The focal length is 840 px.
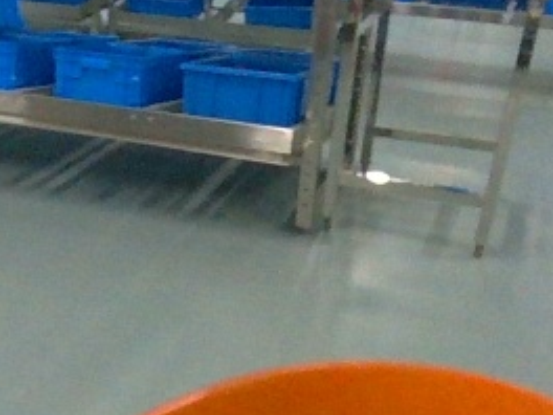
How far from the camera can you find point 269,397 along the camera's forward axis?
9.5 cm

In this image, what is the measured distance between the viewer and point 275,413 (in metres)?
0.09

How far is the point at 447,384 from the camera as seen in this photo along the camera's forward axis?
0.324 feet

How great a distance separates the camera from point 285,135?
8.151ft
